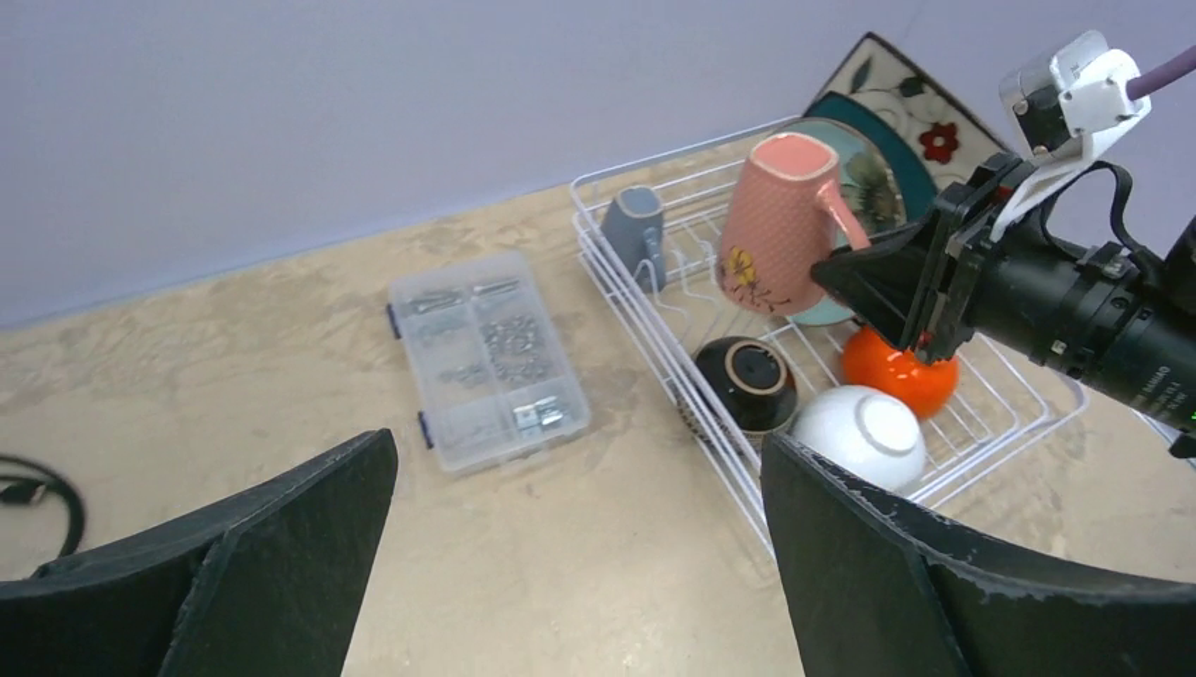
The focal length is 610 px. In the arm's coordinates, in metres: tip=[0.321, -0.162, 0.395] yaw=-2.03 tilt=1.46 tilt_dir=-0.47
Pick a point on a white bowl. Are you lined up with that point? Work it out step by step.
White bowl: pixel (858, 426)
Spot straight below the gripper: (535, 663)
Error right in the picture ≈ 0.253 m
Error up in the picture ≈ 0.168 m
Picture right, in the arm's axes = (cos(yaw), sin(yaw)) = (cos(-2.03), sin(-2.03)) = (-0.443, -0.896)
Picture up, in the arm's axes = (-sin(yaw), cos(yaw)) = (0.896, -0.443)
Move = error right × picture right + error up × picture up = 0.253 × (-0.443, -0.896) + 0.168 × (0.896, -0.443) = (0.038, -0.301) m
Target = tip + move = (0.321, -0.162) + (0.038, -0.301) = (0.359, -0.463) m
Length of the move = √(0.038² + (-0.301)²) = 0.303 m
Lined up (within 0.02 m)? 0.303 ≥ 0.02, so no
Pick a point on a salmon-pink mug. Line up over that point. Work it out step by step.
Salmon-pink mug: pixel (786, 212)
Spot straight below the gripper: (535, 663)
Error right in the picture ≈ 0.131 m
Error up in the picture ≈ 0.215 m
Picture right, in the arm's axes = (cos(yaw), sin(yaw)) = (cos(-2.03), sin(-2.03)) = (-0.443, -0.896)
Picture up, in the arm's axes = (-sin(yaw), cos(yaw)) = (0.896, -0.443)
Move = error right × picture right + error up × picture up = 0.131 × (-0.443, -0.896) + 0.215 × (0.896, -0.443) = (0.135, -0.213) m
Target = tip + move = (0.321, -0.162) + (0.135, -0.213) = (0.456, -0.375) m
Length of the move = √(0.135² + (-0.213)²) = 0.252 m
Lined up already (within 0.02 m)? 0.252 ≥ 0.02, so no
